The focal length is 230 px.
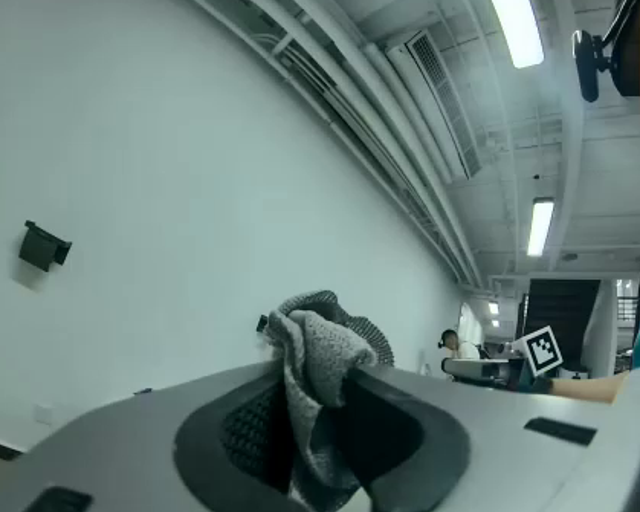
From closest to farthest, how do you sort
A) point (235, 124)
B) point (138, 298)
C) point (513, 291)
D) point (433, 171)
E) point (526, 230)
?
point (138, 298) < point (235, 124) < point (433, 171) < point (526, 230) < point (513, 291)

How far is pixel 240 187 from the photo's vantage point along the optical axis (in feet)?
3.755

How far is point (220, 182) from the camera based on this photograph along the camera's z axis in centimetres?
106.5

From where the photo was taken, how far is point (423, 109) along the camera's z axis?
1.311 metres

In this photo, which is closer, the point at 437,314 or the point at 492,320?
the point at 437,314

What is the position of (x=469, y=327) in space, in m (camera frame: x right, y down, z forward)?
(3.131, 1.530, 4.294)

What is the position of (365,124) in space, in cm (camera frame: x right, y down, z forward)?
(34.7, -97.6, 155.1)

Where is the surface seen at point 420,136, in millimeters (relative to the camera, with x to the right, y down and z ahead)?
(739, -859, 1482)

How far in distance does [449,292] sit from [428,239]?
130.1 cm

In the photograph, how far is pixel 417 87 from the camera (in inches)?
46.65

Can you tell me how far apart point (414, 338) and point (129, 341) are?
2.683m

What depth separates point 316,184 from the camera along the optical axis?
1.519m

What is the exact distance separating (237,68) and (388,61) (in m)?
0.899

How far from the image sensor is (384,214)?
6.832 ft

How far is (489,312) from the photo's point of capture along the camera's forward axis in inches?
168.62

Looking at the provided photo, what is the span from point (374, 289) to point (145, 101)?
202.1 cm

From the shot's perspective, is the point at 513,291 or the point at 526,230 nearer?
the point at 526,230

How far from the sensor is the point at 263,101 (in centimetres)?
120.5

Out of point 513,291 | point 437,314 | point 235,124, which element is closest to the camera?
point 235,124

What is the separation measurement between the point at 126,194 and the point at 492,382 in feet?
4.139

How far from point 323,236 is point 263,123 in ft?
2.678

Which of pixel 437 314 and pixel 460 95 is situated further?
pixel 437 314

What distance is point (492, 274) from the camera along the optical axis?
3407 millimetres
